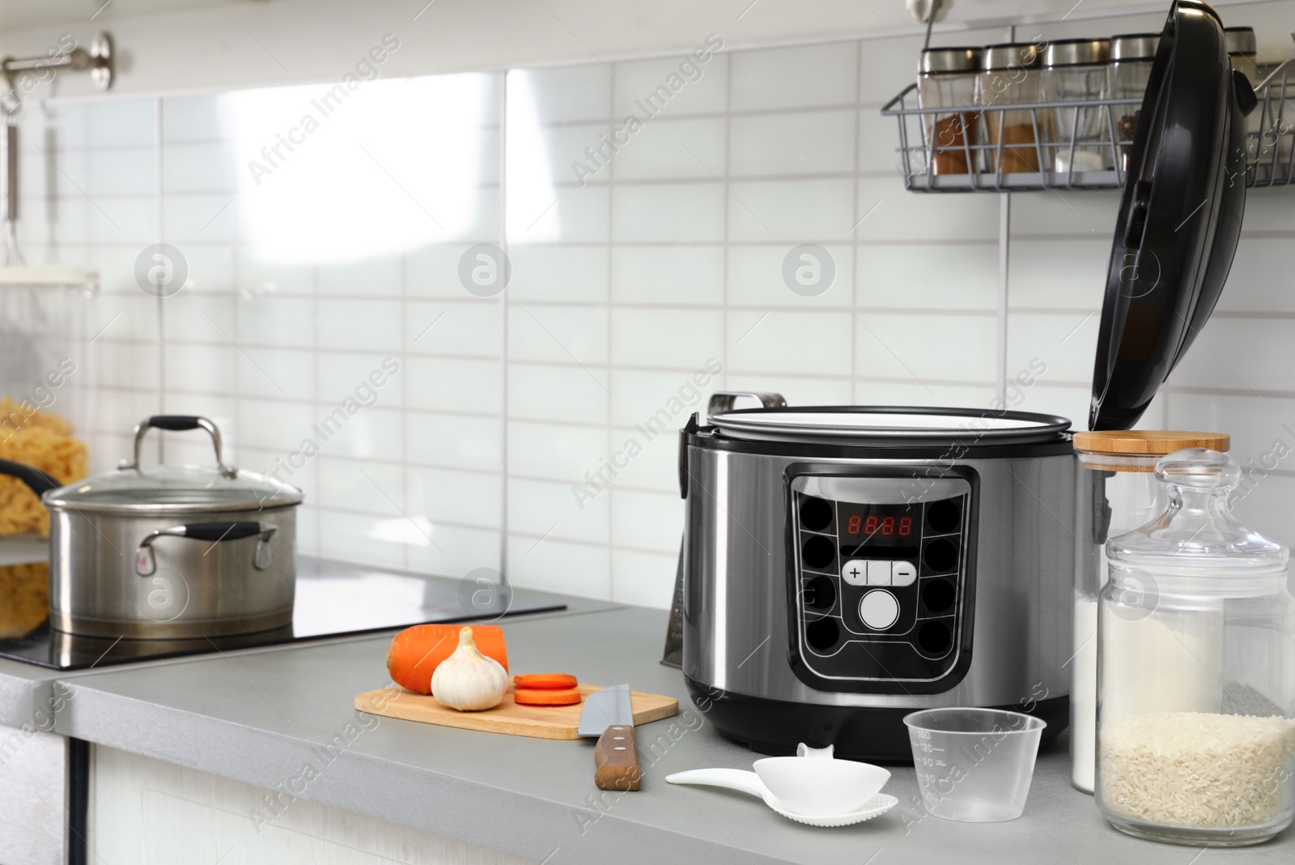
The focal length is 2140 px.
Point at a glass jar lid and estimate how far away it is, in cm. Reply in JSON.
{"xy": [1198, 523], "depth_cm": 140.1}
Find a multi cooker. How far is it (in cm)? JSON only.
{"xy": [874, 568], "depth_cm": 150.8}
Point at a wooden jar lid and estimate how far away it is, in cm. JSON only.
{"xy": [1149, 441], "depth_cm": 144.6}
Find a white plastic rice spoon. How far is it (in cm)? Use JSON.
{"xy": [806, 787], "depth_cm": 142.1}
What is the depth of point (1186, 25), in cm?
147.1
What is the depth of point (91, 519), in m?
1.933
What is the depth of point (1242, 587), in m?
1.398
